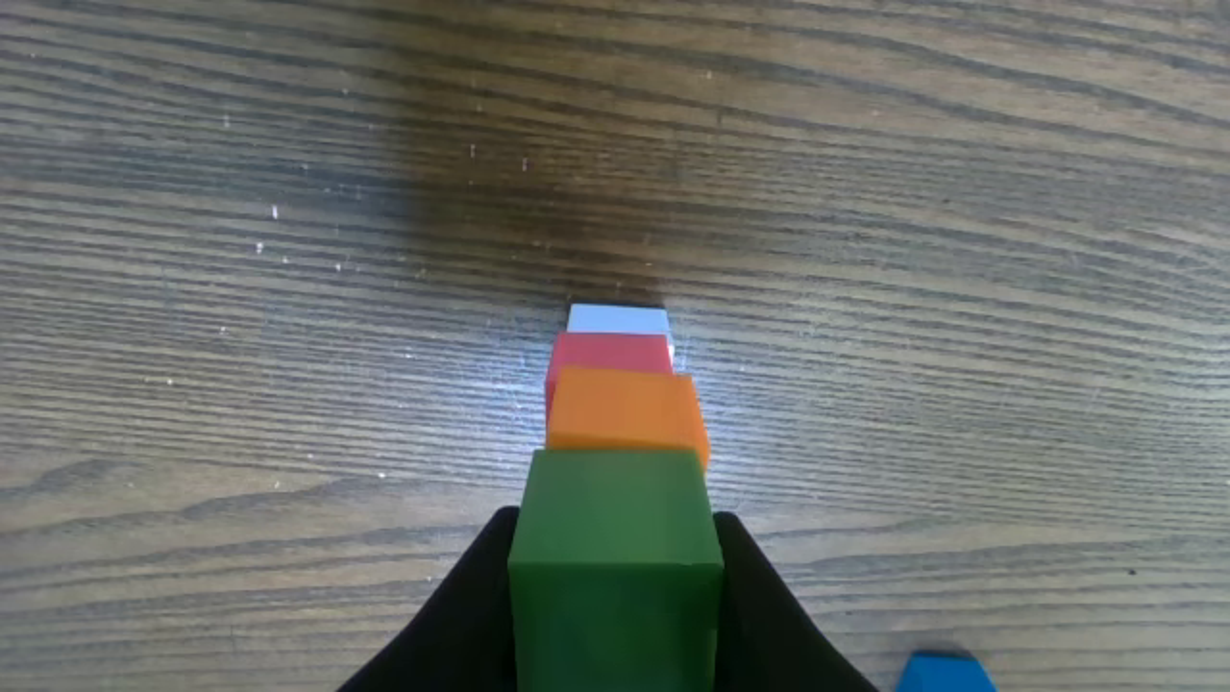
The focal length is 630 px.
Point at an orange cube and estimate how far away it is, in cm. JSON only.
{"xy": [621, 410], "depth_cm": 10.3}
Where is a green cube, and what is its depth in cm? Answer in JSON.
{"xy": [617, 554], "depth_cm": 7.6}
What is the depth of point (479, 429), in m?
0.19
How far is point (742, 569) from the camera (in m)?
0.07
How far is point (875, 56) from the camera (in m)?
0.15
